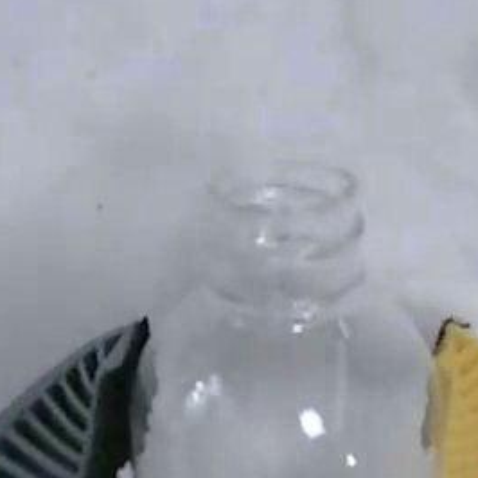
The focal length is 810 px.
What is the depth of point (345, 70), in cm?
12.0
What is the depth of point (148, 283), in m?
0.135
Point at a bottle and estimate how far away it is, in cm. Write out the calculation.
Position in the image: (308, 412)
Opposite edges: (135, 408), (424, 408)
Apparent span = 424 - 135 = 289 px
True span ~ 4.7 cm
Distance = focal length * true span / apparent span = 810 * 4.7 / 289 = 13.2 cm
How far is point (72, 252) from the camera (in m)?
0.131
